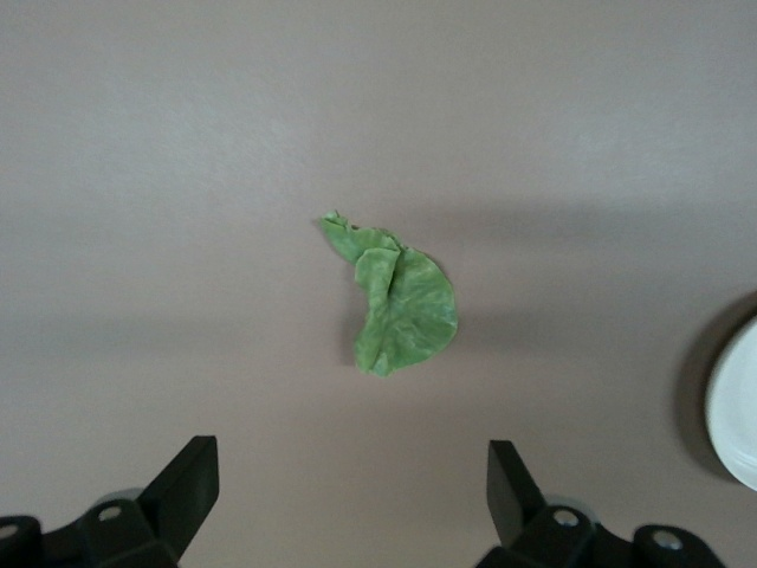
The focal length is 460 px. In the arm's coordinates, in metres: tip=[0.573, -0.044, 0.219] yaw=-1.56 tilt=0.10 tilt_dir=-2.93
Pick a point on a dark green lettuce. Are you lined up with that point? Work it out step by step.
Dark green lettuce: pixel (396, 301)
Where the gripper would land: (364, 314)
Offset right in the image: about 0.027 m
Offset up in the image: about 0.011 m
Image right, in the arm's axes = (cos(yaw), sin(yaw)) = (cos(-1.56), sin(-1.56)) = (0.011, -1.000)
Image up, in the arm's axes = (-sin(yaw), cos(yaw)) = (1.000, 0.011)
Move = offset right * image right + offset up * image up = 0.027 * (0.011, -1.000) + 0.011 * (1.000, 0.011) = (0.011, -0.027) m
Goal = tip + move = (0.573, -0.044) + (0.011, -0.027) = (0.584, -0.071) m
Length of the move = sqrt(0.011^2 + (-0.027)^2) = 0.029 m
Lined up (within 0.02 m)? 0.029 >= 0.02, so no
